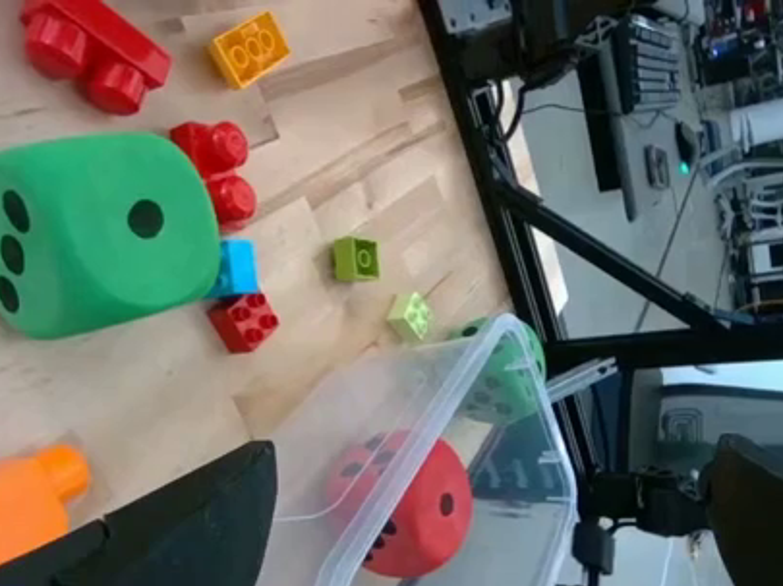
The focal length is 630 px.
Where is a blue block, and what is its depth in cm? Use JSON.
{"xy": [236, 273], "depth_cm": 36.9}
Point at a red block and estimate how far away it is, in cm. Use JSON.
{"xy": [244, 322], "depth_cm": 38.6}
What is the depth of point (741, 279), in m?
5.57
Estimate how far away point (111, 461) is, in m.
0.33
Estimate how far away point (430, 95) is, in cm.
64.1
